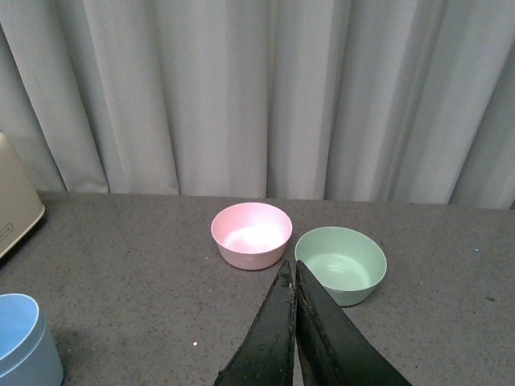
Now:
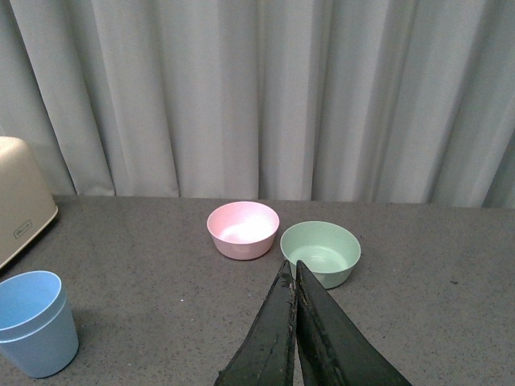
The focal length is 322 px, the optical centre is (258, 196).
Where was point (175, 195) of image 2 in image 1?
[175, 193]
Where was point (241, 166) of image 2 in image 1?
[248, 162]
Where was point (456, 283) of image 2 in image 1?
[493, 300]
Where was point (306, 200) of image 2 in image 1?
[318, 200]
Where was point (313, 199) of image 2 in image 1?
[326, 198]
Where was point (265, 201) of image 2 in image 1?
[274, 200]
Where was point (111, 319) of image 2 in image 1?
[102, 342]
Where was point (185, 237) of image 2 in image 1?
[186, 242]
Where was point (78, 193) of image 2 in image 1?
[68, 189]
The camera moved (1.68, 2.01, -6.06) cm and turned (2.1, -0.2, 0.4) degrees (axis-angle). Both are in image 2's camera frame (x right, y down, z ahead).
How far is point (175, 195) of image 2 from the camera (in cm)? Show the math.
Same point in image 1: (175, 193)
Lens distortion: small
Without the rotation = (175, 193) rotated by (-2.1, 0.2, -0.4) degrees = (176, 205)
Shift in y = 205 − 195 = 10 px
Pixels from centre = 205 − 196 = 9 px
Depth = (focal length × move down − pixels from centre × move ahead) / shift = (322 × 2.01 − 9 × (-6.06)) / 10 = (647.22 − (-54.54)) / 10 = 701.76 / 10 = 70.2 cm
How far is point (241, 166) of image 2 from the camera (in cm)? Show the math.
Same point in image 1: (248, 162)
Lens distortion: small
Without the rotation = (248, 162) rotated by (-2.1, 0.2, -0.4) degrees = (249, 174)
Shift in x = 249 − 241 = 8 px, too small to triangulate
Depth by eye ≈ 64.3 cm
